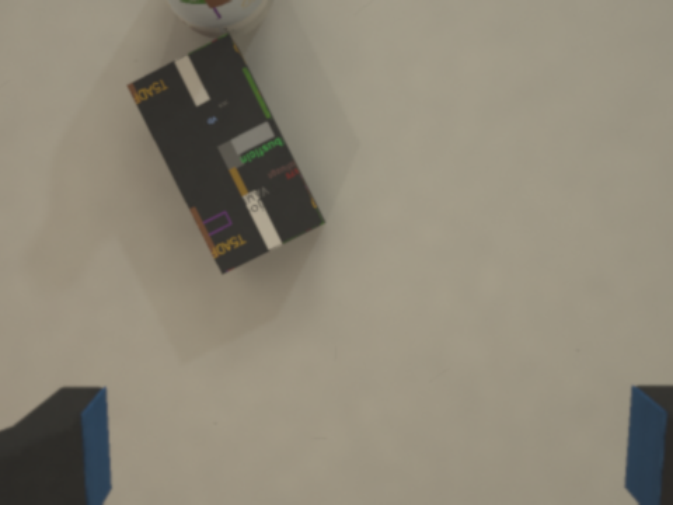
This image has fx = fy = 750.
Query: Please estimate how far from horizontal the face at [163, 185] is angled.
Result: 0 deg
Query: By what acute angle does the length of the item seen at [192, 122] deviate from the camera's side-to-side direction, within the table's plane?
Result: 64 deg
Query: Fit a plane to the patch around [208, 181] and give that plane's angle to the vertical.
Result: 90 deg
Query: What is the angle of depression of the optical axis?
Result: 87 deg
